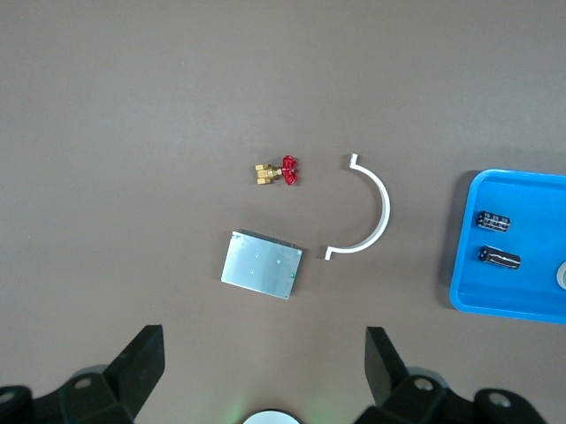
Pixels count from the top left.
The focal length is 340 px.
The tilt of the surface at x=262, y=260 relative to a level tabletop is 1 degree.
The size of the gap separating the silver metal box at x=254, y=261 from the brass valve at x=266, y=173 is 8.5 cm.
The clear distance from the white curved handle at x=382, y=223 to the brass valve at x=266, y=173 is 11.5 cm.
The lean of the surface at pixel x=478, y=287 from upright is 89 degrees.
